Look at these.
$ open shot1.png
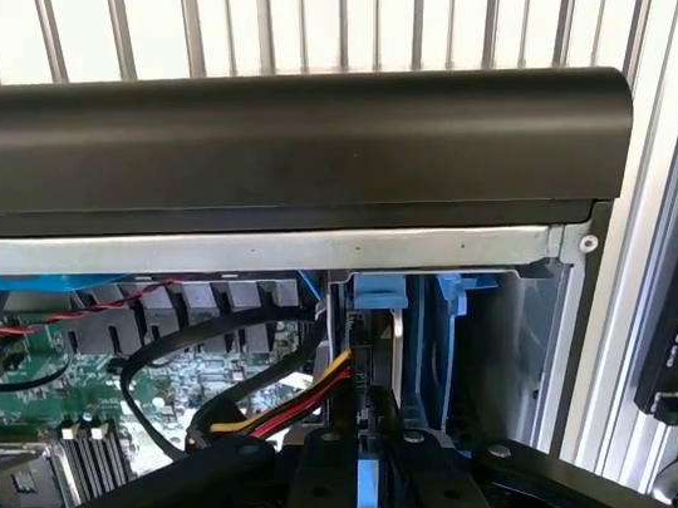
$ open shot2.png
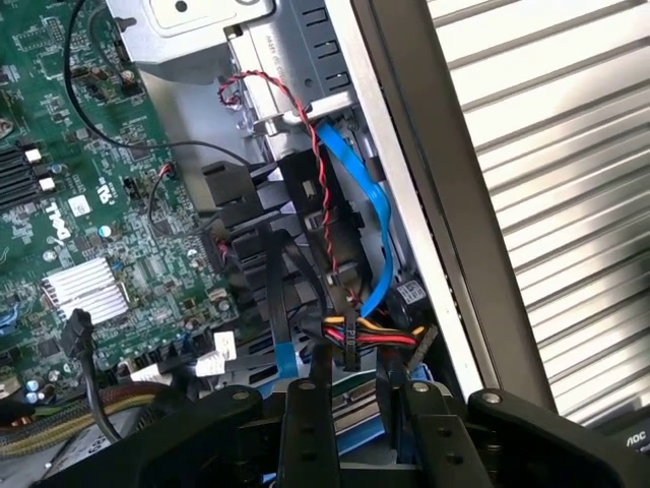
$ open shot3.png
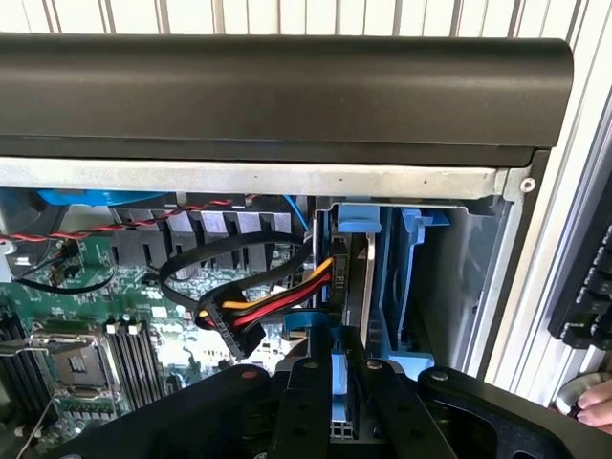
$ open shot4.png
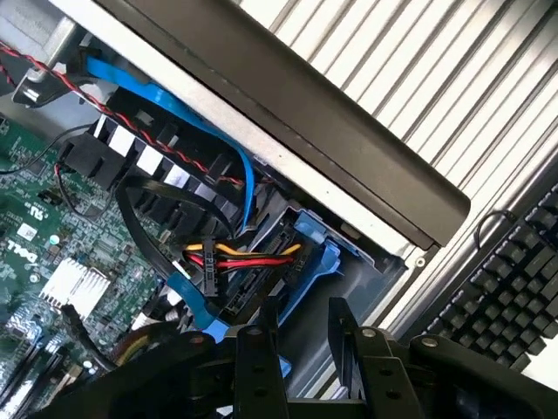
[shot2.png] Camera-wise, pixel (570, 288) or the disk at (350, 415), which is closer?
The disk at (350, 415), by the look of it.
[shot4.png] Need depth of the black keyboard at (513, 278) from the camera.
Roughly 0.338 metres.
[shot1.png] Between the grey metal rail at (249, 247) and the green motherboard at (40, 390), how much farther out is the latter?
That's about 0.198 metres.
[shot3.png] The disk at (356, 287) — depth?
Depth: 0.164 metres.
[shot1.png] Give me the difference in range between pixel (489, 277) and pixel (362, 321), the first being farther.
It's 0.026 metres deeper.
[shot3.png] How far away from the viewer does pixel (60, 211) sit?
0.183 metres, roughly.
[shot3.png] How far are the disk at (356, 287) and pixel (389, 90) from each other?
About 0.084 metres apart.
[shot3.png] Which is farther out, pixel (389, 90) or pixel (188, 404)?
That would be pixel (389, 90).
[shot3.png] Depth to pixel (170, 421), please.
It's 0.082 metres away.
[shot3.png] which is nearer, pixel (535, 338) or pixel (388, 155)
Closer: pixel (388, 155)
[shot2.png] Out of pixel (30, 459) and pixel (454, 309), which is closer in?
Pretty sure it's pixel (454, 309).
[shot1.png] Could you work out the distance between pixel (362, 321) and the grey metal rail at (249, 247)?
Around 0.049 metres, point to point.
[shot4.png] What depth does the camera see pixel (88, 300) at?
Somewhere near 0.302 metres.
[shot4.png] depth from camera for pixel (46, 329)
Its depth is about 0.312 metres.
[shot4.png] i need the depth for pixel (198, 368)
About 0.094 metres.
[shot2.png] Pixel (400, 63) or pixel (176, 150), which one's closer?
That's pixel (400, 63).
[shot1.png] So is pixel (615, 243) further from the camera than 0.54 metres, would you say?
Nope
